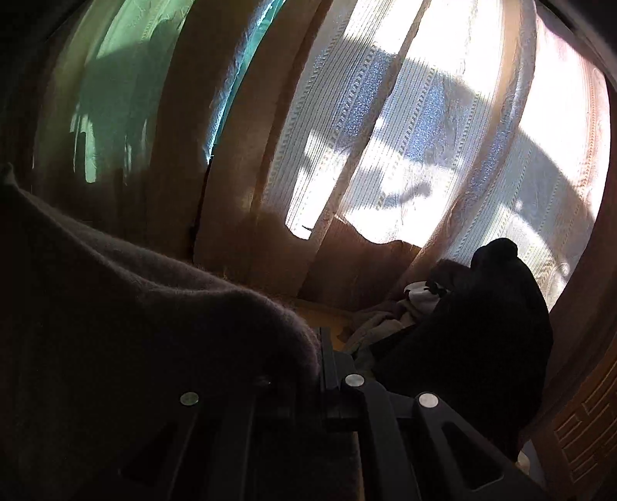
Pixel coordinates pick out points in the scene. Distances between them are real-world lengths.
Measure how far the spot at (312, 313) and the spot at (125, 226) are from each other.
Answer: It's about 43.9 cm.
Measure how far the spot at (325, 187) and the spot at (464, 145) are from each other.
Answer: It's about 22.4 cm.
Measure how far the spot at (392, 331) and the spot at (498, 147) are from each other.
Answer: It's about 32.3 cm.
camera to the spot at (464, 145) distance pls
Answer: The spot at (464, 145) sits about 26.1 cm away.
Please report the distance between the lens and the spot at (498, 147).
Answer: Around 23.5 cm.
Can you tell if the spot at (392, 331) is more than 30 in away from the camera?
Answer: no
